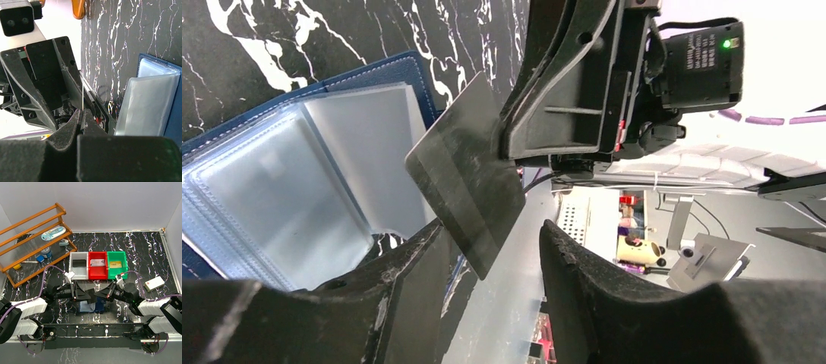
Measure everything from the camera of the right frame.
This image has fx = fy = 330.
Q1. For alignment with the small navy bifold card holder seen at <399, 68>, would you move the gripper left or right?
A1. Left.

